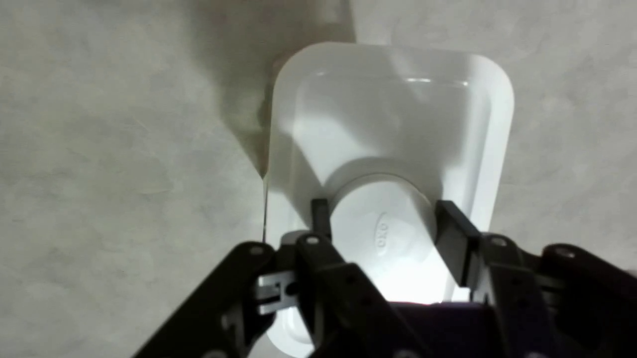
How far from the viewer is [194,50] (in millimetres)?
335

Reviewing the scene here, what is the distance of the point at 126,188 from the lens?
376mm

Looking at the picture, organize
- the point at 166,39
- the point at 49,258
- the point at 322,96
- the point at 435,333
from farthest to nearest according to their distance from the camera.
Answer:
the point at 49,258 → the point at 166,39 → the point at 322,96 → the point at 435,333

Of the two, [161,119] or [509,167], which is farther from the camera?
[509,167]

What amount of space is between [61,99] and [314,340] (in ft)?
1.138

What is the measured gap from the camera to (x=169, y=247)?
410 millimetres

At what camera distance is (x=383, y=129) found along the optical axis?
15.7 centimetres

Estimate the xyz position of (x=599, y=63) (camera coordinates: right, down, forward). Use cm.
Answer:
(31.8, -13.3, 41.4)

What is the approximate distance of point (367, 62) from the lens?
14.5 centimetres

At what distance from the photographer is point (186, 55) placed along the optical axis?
0.335 m

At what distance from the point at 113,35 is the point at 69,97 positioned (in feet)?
0.236

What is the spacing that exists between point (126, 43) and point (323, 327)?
1.064 ft

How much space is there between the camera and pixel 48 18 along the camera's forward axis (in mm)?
310

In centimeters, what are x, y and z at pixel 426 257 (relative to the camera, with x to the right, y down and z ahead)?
(4.9, 3.5, 16.7)

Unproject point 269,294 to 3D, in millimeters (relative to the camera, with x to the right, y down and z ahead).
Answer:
(-16, 36, 115)

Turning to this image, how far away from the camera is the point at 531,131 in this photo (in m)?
0.434

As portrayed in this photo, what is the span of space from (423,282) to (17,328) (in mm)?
486

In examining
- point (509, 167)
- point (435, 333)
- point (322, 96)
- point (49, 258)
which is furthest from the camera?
point (509, 167)

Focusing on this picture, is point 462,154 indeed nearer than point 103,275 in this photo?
Yes

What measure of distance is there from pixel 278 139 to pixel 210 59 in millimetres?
226

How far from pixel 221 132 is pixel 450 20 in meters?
0.255

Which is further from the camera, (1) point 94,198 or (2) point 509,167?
(2) point 509,167

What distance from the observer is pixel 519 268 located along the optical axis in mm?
102
